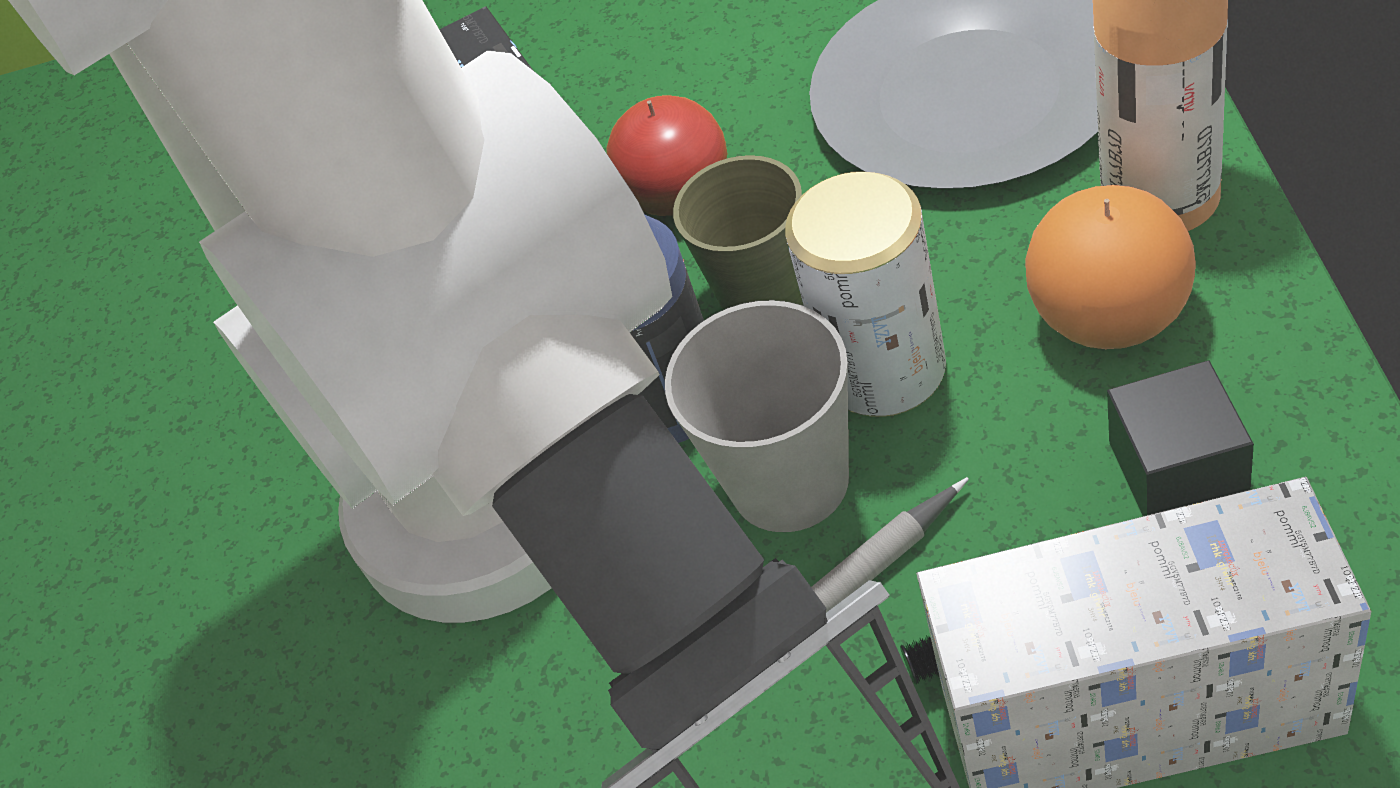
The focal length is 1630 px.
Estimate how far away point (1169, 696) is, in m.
0.648
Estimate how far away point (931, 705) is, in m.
0.751
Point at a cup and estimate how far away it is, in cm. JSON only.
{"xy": [738, 218], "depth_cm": 91.3}
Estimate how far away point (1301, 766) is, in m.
0.696
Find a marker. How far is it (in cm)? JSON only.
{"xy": [882, 549], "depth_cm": 79.0}
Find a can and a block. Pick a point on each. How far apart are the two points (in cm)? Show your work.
Can: at (871, 286), depth ~ 77.3 cm
Block: at (1179, 439), depth ~ 75.5 cm
Offset across the image ~ 15.8 cm
Depth offset = 77.3 - 75.5 = 1.8 cm
Straight-line distance = sqrt(offset across the image**2 + depth offset**2) = sqrt(15.8**2 + 1.8**2) = 15.9 cm
